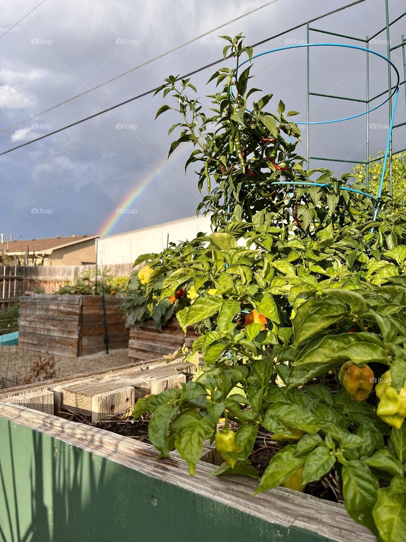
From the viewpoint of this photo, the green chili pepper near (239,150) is 110.8 cm away.
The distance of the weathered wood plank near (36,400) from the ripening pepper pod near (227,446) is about 52.2 cm.
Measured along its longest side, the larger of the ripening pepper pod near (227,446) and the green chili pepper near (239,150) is the green chili pepper.
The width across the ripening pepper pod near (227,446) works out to 2.9 cm.
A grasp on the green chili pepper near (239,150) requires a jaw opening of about 1.0 cm.
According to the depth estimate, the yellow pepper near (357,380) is 75.2 cm from the camera.
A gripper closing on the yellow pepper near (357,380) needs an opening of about 4.2 cm.
